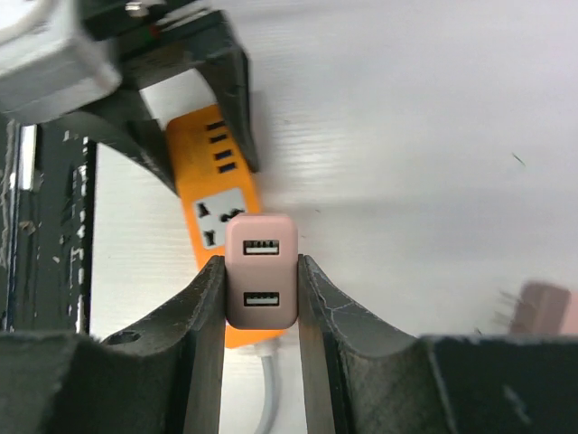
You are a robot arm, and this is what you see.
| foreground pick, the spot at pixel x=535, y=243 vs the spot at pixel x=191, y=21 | The spot at pixel x=191, y=21 |
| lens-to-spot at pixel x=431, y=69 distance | 28.2 cm |
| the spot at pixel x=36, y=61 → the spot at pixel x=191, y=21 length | 7.5 cm |
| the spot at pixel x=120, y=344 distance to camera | 6.5 cm |
